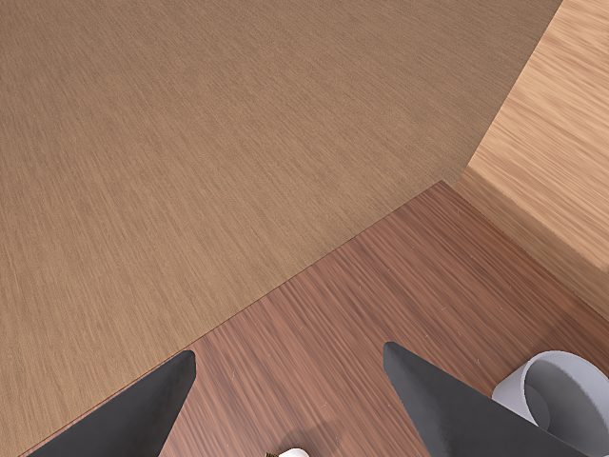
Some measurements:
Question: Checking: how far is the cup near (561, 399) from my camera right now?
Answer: about 0.37 m

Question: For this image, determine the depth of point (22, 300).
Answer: about 1.40 m

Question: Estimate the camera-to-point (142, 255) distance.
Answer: about 1.50 m

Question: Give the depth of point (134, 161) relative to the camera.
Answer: about 1.78 m

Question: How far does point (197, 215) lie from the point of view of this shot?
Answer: about 1.60 m

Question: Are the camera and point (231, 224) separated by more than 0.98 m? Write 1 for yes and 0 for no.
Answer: 1

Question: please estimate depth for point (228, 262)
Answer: about 1.48 m

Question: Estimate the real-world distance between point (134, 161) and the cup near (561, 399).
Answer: about 1.89 m

